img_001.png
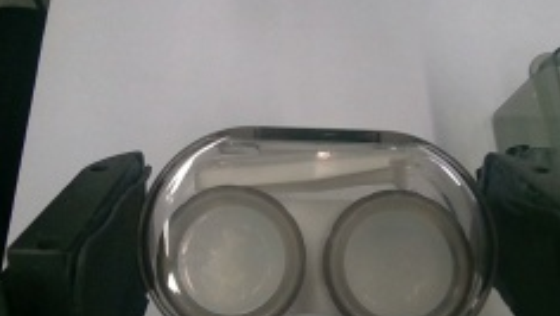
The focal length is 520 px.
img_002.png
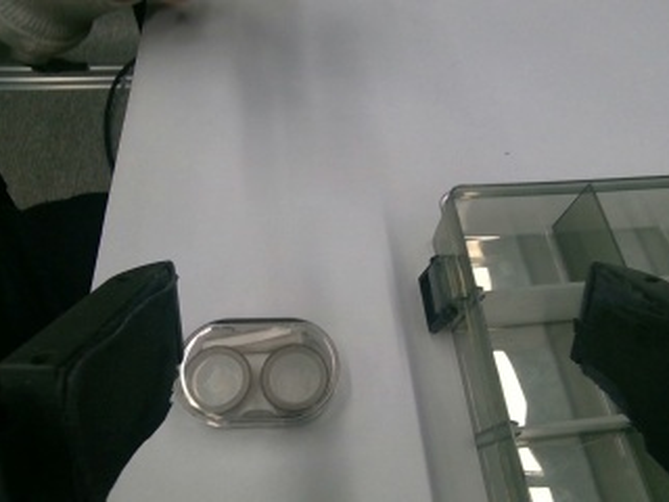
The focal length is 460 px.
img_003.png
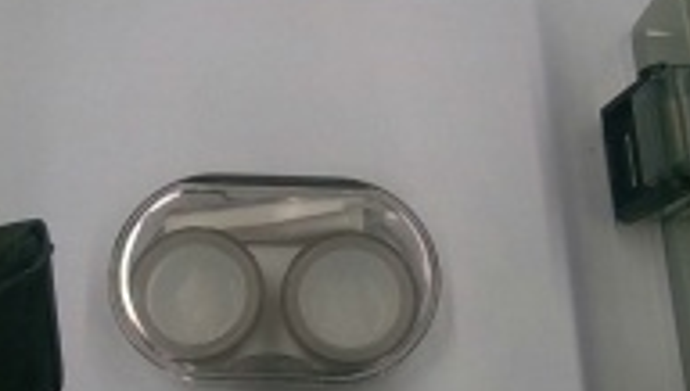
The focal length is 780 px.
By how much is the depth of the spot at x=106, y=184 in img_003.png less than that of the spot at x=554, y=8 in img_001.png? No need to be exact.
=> 35 mm
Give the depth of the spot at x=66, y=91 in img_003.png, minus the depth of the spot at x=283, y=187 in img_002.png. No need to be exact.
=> -59 mm
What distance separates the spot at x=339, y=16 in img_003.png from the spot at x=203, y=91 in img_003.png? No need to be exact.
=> 38 mm
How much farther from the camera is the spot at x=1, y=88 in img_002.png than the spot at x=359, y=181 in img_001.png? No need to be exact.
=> 1051 mm
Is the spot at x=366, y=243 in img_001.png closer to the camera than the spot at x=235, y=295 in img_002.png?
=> yes
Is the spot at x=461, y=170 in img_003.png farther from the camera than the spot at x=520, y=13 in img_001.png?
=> no
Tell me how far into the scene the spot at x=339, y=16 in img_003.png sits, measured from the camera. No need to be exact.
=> 188 mm
